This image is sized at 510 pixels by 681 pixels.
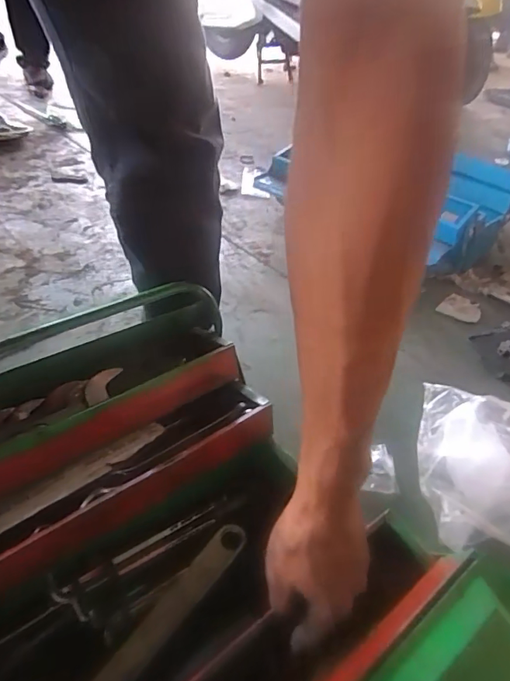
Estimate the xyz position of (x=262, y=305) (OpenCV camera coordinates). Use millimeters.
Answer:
(17, -71, 1042)

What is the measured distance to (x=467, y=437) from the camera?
0.701 m

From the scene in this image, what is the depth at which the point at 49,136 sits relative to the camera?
171.6 cm

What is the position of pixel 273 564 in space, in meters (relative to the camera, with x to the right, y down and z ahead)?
(0.014, 0.162, 0.320)

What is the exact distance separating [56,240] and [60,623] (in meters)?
0.925

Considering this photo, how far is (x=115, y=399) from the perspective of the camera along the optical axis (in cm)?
50.3

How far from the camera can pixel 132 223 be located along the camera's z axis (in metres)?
0.545

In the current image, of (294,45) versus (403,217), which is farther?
(294,45)

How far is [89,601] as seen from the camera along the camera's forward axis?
442mm

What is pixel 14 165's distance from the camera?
1.486 metres

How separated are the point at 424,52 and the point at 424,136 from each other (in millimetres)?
31

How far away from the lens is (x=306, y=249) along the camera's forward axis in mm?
260

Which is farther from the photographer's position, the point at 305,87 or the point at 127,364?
the point at 127,364

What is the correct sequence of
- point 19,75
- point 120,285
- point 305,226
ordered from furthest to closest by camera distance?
point 19,75
point 120,285
point 305,226

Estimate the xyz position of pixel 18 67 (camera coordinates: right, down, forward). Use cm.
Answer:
(-112.5, -127.8, 235.2)

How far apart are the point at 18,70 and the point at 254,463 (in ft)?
8.313

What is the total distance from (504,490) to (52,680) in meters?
0.608

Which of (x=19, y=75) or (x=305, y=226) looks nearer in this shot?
(x=305, y=226)

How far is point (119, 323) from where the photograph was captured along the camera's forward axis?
933mm

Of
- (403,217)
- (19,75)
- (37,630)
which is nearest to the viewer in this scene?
(403,217)

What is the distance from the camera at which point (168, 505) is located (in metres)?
0.543

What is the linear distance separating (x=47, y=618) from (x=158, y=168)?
18.55 inches

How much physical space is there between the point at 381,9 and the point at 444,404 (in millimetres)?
687
